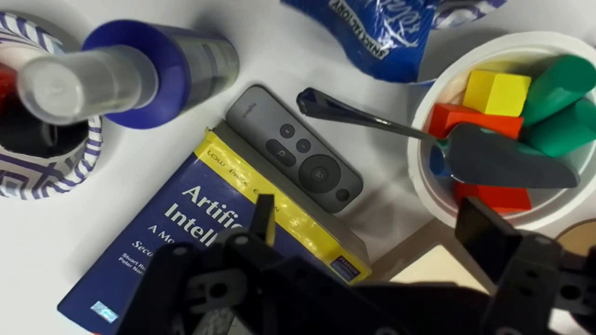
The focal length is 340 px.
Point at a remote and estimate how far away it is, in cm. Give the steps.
Pixel: (298, 153)
Opposite edges: (238, 98), (352, 201)
Span in the image = √((352 - 238)² + (201 - 98)²) = 154 px
True span ≈ 13.9 cm
Distance = focal length × true span / span in the image = 340 × 13.9 / 154 = 30.7 cm
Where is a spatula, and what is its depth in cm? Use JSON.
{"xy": [507, 158], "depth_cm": 25.9}
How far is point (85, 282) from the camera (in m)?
0.314
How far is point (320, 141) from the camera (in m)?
0.306
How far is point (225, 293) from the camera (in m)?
0.115
